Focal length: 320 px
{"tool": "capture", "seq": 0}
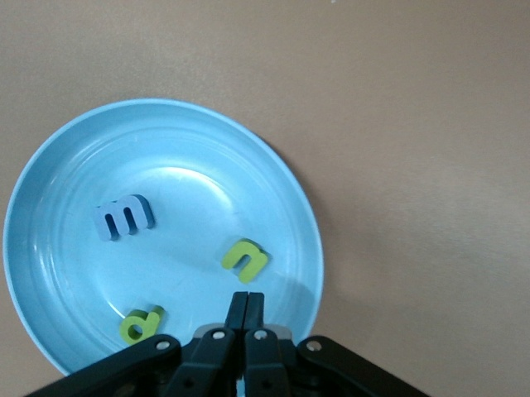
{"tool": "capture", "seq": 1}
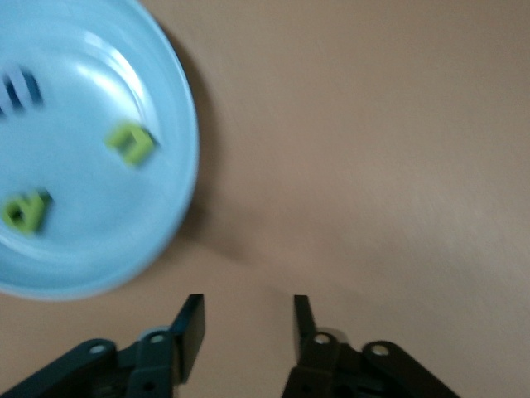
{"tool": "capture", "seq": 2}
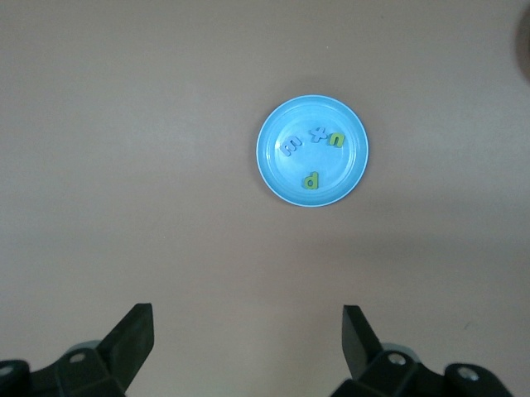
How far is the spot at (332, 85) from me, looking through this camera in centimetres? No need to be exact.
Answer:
Around 58cm
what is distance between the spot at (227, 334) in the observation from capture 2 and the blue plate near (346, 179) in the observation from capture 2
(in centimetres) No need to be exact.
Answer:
Around 39cm
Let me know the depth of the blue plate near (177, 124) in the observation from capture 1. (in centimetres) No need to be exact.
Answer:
Around 19cm
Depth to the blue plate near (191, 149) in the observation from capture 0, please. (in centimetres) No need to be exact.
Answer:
Around 20cm
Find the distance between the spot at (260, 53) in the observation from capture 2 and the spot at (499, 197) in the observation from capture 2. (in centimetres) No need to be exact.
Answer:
Around 51cm
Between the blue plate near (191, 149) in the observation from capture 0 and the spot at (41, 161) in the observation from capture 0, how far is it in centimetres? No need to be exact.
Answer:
Around 9cm
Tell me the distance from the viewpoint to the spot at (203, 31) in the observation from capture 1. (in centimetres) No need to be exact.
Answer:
Around 19cm
